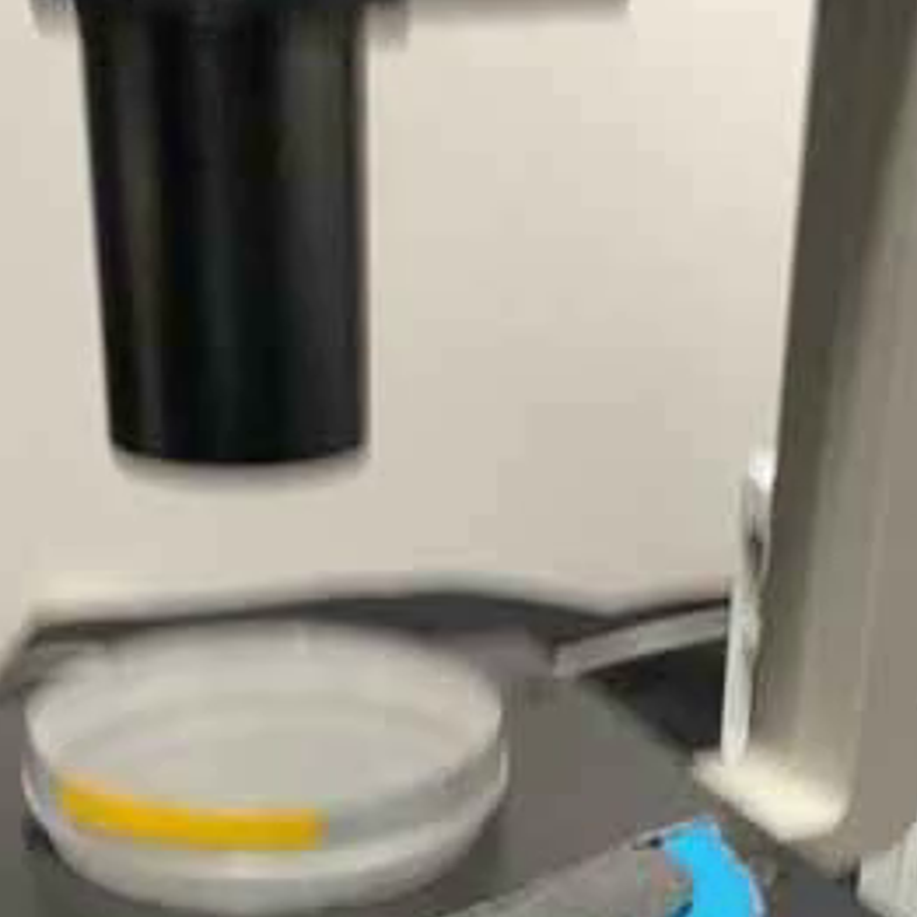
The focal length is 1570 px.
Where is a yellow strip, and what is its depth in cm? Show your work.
Position in the image: (92, 806)
Edges: (62, 806), (319, 837)
Size in pixels = sqrt((319 - 62)**2 + (837 - 806)**2) = 259 px
Real size ~ 4.7 cm
Depth = focal length * real size / size in pixels = 1570 * 4.7 / 259 = 28.5 cm
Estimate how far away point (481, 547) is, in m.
1.067
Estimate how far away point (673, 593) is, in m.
1.100
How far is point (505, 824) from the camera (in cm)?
31.3
